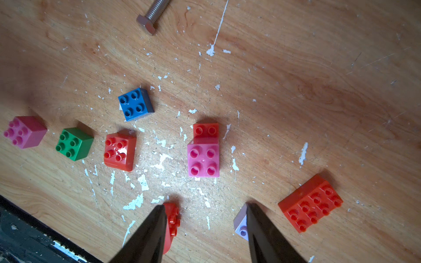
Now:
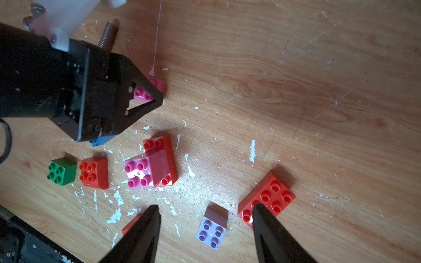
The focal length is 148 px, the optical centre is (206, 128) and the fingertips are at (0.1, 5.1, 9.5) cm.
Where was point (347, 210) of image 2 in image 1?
[376, 217]
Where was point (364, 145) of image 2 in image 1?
[403, 163]
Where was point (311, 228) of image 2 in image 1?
[342, 231]
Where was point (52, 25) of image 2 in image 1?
out of view
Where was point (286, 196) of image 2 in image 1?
[335, 200]
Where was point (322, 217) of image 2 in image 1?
[353, 221]
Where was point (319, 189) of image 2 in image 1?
[357, 197]
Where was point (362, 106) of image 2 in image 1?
[409, 128]
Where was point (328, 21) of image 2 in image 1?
[399, 44]
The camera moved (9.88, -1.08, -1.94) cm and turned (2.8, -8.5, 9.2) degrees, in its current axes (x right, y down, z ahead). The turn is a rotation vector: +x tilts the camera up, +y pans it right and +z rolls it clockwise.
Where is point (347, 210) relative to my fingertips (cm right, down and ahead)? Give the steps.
Same point in image 1: (376, 217)
Lens distortion: small
Corrected for the turn = (376, 217) rotated by (-2.8, 8.5, -9.2) degrees = (463, 211)
Parallax in x = 463 - 347 = 116 px
Pixels from centre = 463 - 206 = 257 px
Depth = (focal length * move right - pixels from centre * move ahead) / parallax = (148 * 9.88 - 257 * (-1.94)) / 116 = (1462.24 - (-498.58)) / 116 = 1960.82 / 116 = 16.9 cm
Right of the camera: about 16.2 cm
Down from the camera: about 8.8 cm
From the fingertips = (right, down, depth) - fingertips = (16.2, 8.8, 16.9) - (0.1, 5.1, 9.5) = (16.1, 3.7, 7.4) cm
Is that point where the fingertips would close? no
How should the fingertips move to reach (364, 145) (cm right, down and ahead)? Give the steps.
Same point in image 1: (403, 163)
Lens distortion: small
Corrected for the turn = (403, 163) rotated by (-2.8, 8.5, -9.2) degrees = (487, 138)
Parallax in x = 487 - 364 = 123 px
Pixels from centre = 487 - 206 = 281 px
Depth = (focal length * move right - pixels from centre * move ahead) / parallax = (148 * 9.88 - 281 * (-1.94)) / 123 = (1462.24 - (-545.14)) / 123 = 2007.38 / 123 = 16.3 cm
Right of the camera: about 17.6 cm
Down from the camera: about 1.8 cm
From the fingertips = (right, down, depth) - fingertips = (17.6, 1.8, 16.3) - (0.1, 5.1, 9.5) = (17.5, -3.3, 6.8) cm
Is that point where the fingertips would close? no
